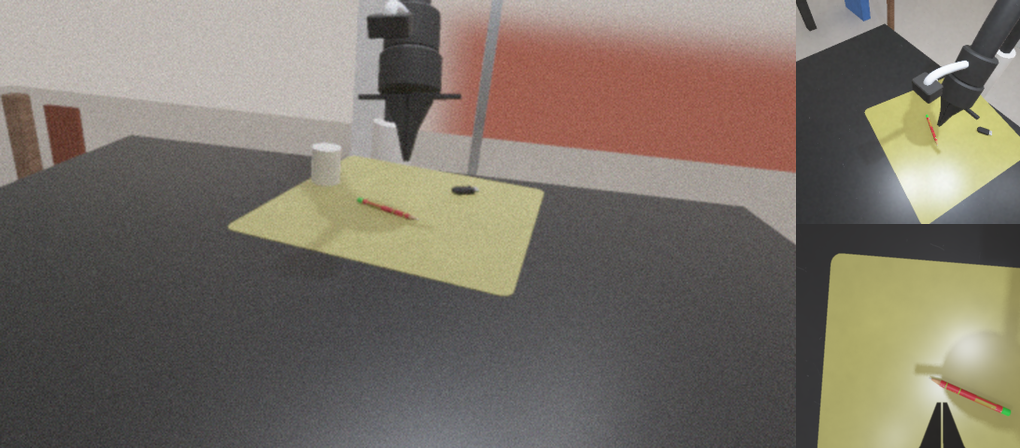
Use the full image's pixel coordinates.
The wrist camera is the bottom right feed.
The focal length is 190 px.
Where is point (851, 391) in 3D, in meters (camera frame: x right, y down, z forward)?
(-0.071, 0.073, 0.262)

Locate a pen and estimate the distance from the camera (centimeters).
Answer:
[972, 396], 20.7 centimeters

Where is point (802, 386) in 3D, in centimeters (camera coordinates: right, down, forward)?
(-13.9, 6.9, 28.4)

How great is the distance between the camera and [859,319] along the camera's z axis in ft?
0.842

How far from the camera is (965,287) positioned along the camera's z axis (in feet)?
0.711

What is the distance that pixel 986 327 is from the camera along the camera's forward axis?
210 mm

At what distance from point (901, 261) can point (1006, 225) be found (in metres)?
0.125

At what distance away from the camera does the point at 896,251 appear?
242mm

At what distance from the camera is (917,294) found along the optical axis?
23.4 centimetres

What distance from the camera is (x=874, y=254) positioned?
251 mm

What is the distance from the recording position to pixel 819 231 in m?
0.272

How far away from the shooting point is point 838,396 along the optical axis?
26.7 cm

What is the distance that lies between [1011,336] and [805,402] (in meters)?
0.280

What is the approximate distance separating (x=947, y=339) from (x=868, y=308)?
10.5 cm
